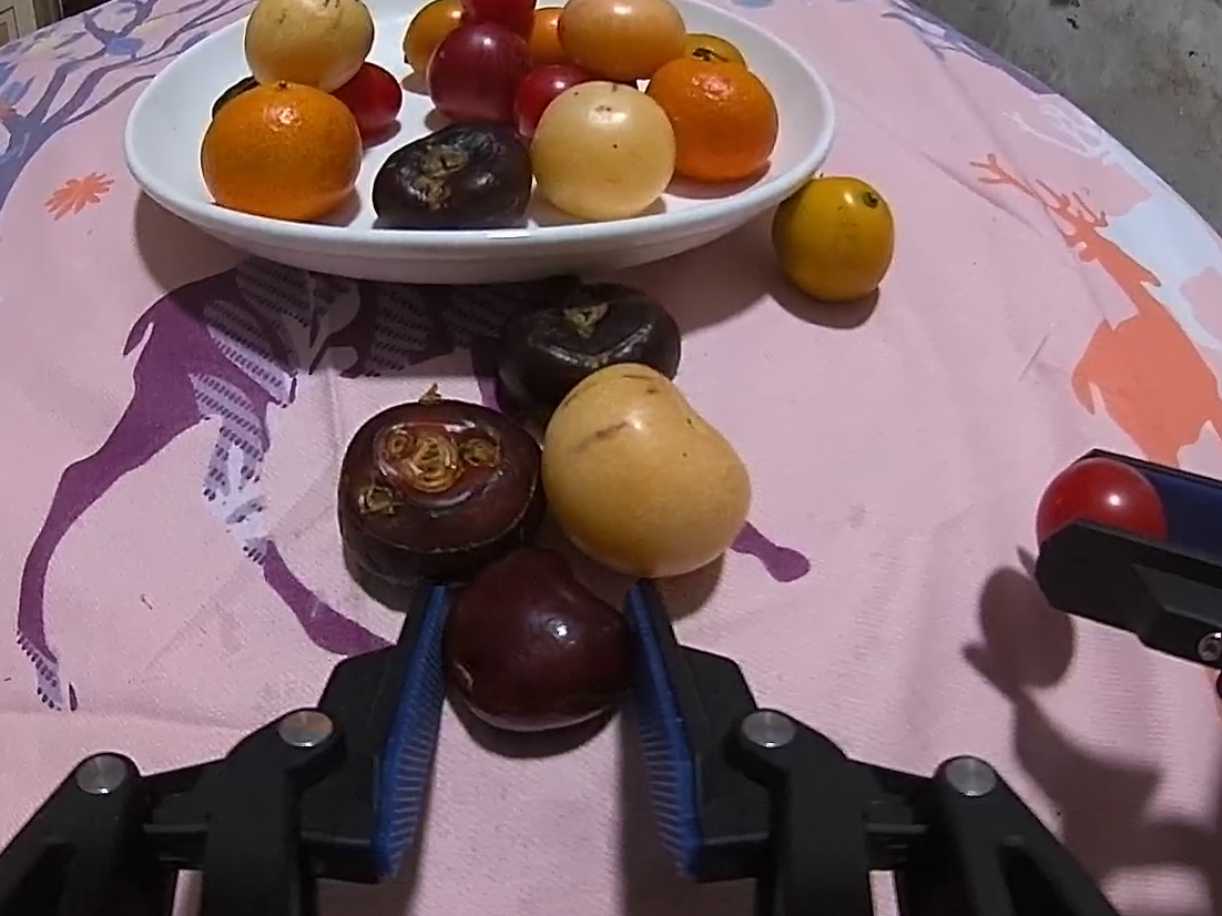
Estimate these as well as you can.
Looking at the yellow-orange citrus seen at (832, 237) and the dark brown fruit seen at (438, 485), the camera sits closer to the dark brown fruit.
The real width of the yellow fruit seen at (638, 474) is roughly 1.6 inches.
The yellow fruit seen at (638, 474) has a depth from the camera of 4.4 inches.
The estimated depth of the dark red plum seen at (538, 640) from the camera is 4.1 inches.
